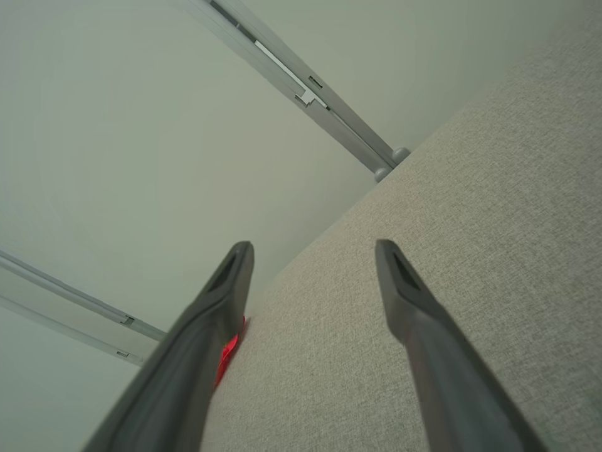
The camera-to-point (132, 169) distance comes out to 692 millimeters.
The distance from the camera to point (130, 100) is 609 millimeters.
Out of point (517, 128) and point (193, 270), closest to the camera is point (517, 128).
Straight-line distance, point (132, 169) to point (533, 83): 725 millimeters.
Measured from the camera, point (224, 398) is 383 millimeters away.
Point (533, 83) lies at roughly 269 millimeters from the camera.
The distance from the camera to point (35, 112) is 623 millimeters.
